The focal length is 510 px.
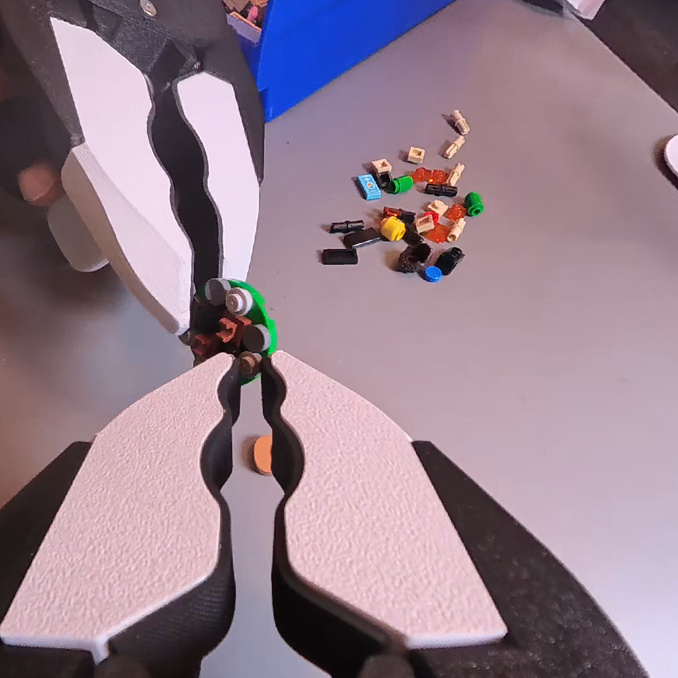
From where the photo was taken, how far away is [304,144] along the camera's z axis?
304 millimetres

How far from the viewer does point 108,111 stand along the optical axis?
143 millimetres

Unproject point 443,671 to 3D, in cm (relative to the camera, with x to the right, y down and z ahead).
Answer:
(1.1, 3.9, 5.9)

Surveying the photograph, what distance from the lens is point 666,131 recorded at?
36.3 cm

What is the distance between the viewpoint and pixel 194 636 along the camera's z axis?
0.065 meters

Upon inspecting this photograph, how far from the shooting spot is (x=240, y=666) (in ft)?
0.485

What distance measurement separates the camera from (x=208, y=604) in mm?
65

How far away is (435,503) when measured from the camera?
0.084 m

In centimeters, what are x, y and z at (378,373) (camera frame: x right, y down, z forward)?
(1.3, 1.6, 22.3)

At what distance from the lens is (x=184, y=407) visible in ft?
0.327

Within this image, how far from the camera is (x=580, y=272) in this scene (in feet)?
0.916
